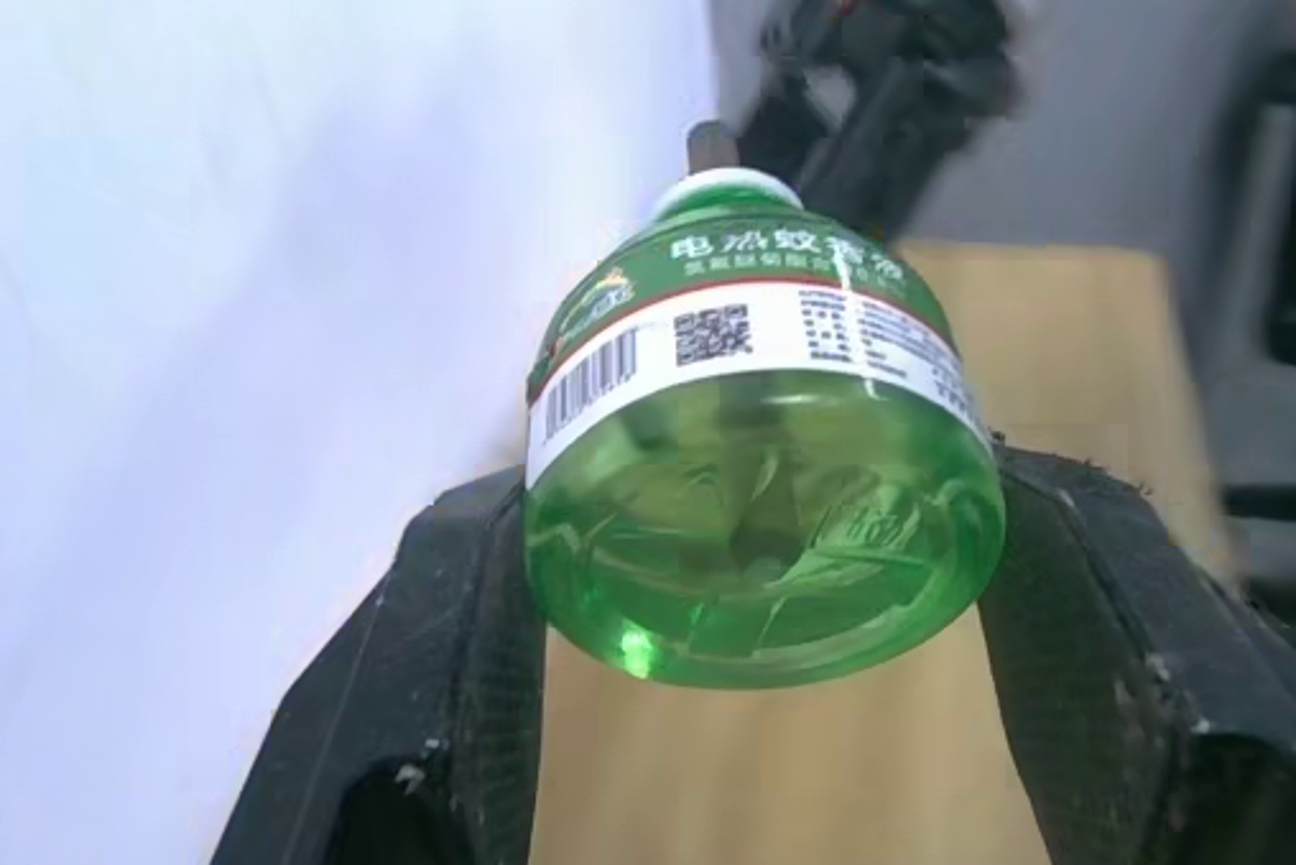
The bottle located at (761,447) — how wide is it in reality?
Approximately 3.9 centimetres
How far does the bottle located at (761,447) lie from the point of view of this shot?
Approximately 7.6 centimetres
